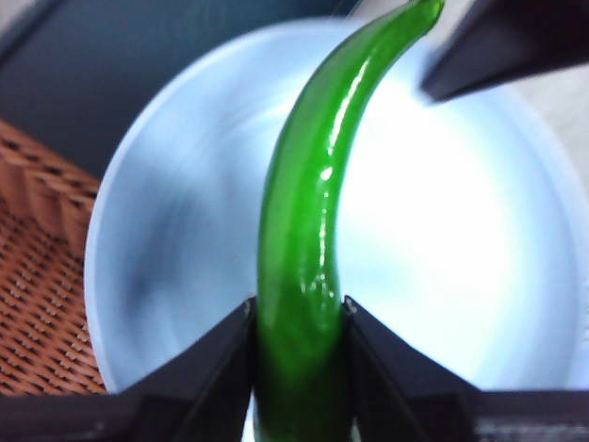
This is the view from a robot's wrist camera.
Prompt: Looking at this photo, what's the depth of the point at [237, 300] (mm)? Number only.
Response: 219

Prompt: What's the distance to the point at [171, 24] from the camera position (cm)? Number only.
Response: 27.8

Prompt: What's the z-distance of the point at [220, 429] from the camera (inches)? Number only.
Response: 3.7

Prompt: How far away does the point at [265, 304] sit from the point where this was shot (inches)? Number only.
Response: 4.3

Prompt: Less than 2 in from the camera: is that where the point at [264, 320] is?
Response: No

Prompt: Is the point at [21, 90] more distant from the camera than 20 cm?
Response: Yes

